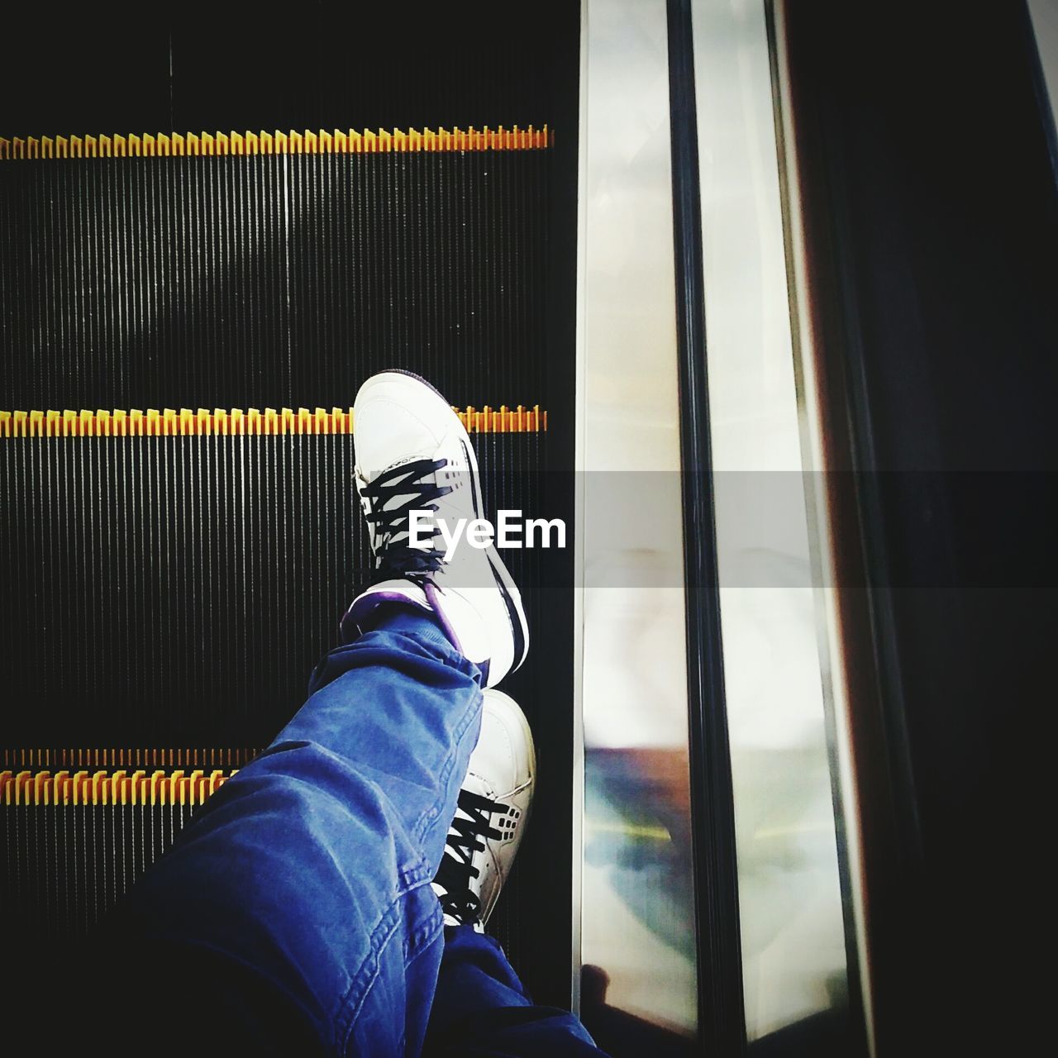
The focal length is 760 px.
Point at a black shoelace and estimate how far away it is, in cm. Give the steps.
Position in the image: (464, 856)
Opposite edges: (453, 917), (478, 793)
Span in pixels = sqrt((478 - 453)**2 + (917 - 793)**2) = 126 px
Physical span ~ 10.5 cm
Distance from the camera = focal length * physical span / span in pixels = 760 * 10.5 / 126 = 63.3 cm
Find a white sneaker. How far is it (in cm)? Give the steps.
Position in the image: (448, 489)
Opposite edges: (378, 374), (488, 686)
Span in pixels = sqrt((488 - 378)**2 + (686 - 374)**2) = 331 px
Physical span ~ 28.7 cm
Distance from the camera = focal length * physical span / span in pixels = 760 * 28.7 / 331 = 65.9 cm
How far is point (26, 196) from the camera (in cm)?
68.1
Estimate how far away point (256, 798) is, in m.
0.407
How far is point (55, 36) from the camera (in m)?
0.695
